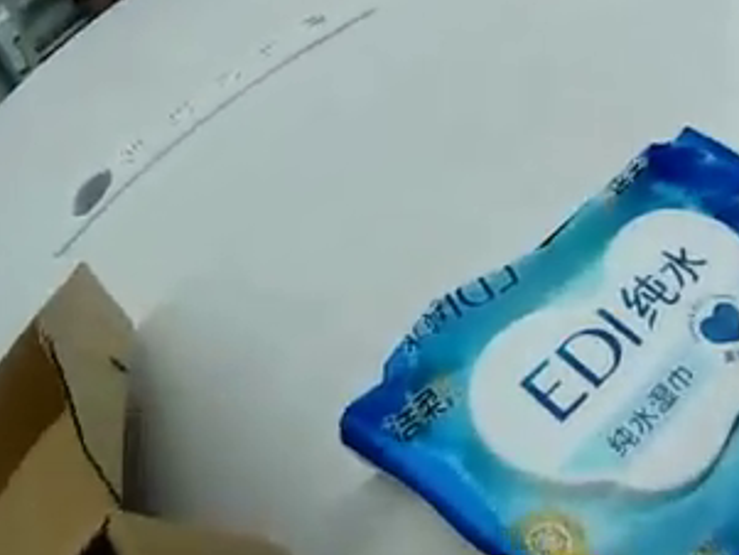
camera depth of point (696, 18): 27 centimetres
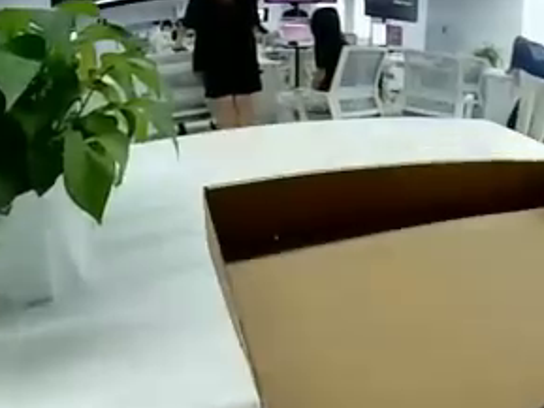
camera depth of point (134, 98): 39 centimetres
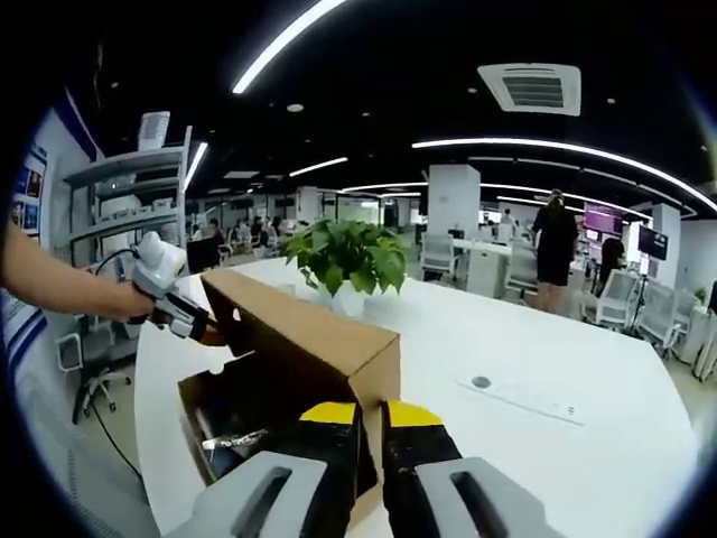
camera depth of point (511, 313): 77 centimetres
